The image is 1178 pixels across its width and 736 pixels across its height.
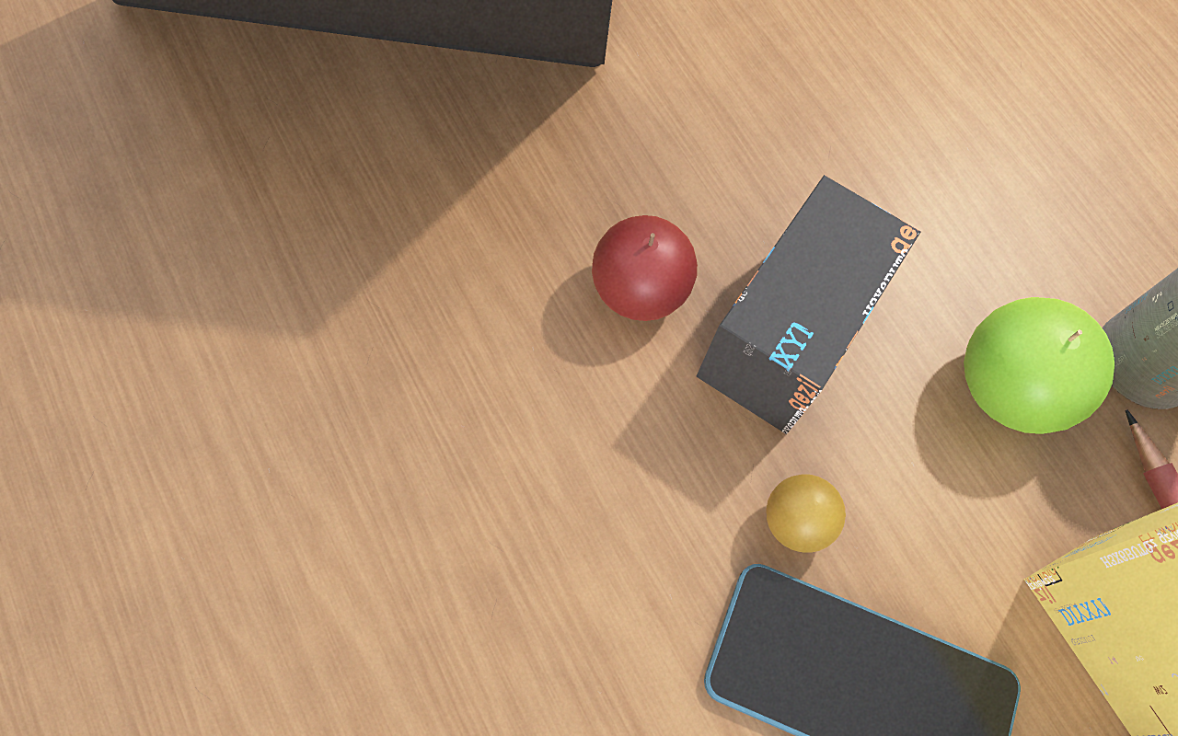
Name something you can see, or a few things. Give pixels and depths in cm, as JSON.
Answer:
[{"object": "phone", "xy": [848, 668], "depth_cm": 51.9}]

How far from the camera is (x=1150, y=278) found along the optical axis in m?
0.635

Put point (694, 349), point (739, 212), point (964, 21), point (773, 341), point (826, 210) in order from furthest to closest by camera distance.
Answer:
point (964, 21)
point (739, 212)
point (694, 349)
point (826, 210)
point (773, 341)

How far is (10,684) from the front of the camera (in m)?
0.496

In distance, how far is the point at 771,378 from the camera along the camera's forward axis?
0.531m

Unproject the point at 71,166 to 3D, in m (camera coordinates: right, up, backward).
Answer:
(-0.327, 0.127, -0.613)

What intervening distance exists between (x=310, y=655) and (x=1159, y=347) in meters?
0.499

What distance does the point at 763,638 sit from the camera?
0.522 meters

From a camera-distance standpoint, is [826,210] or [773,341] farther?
[826,210]

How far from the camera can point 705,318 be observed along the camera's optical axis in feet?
1.974

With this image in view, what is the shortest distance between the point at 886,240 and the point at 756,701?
261mm

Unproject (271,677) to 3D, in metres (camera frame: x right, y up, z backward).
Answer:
(-0.165, -0.161, -0.506)

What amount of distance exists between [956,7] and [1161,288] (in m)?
0.278

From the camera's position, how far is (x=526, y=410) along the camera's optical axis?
571 mm

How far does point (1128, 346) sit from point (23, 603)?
2.081 feet

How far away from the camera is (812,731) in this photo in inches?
19.89

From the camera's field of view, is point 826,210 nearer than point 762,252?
Yes

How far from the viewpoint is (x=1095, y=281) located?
24.84 inches
